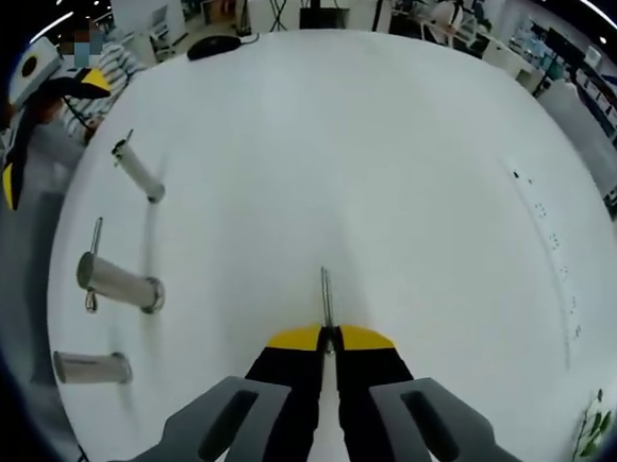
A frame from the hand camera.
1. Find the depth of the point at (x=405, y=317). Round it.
I'd say 0.12 metres.
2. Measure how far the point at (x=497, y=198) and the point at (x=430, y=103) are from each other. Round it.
roughly 0.15 metres
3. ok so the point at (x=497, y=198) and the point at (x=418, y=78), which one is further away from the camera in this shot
It would be the point at (x=418, y=78).
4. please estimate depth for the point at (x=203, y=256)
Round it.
Somewhere near 0.14 metres.
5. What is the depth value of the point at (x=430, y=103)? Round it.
Its depth is about 0.23 metres.
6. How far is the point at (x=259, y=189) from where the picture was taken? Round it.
0.16 metres or so.
